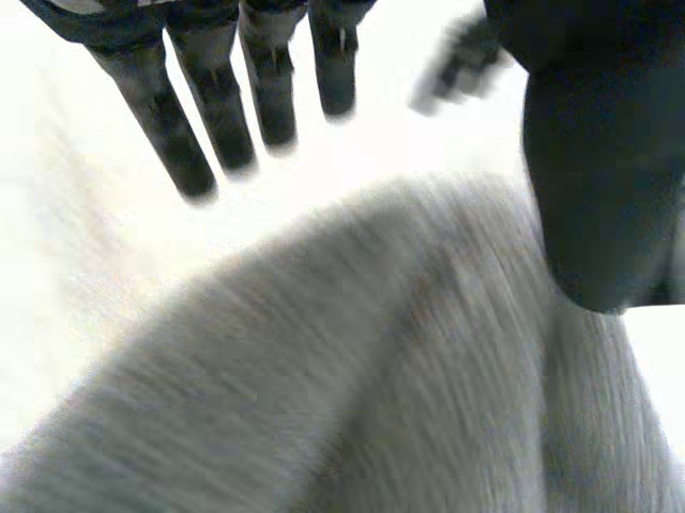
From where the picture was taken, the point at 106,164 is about 59.5 centimetres away.
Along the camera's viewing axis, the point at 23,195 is 53.0 centimetres out.
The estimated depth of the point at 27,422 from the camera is 49.8 centimetres.
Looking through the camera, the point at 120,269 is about 58.6 centimetres away.
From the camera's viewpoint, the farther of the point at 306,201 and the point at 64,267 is the point at 306,201.
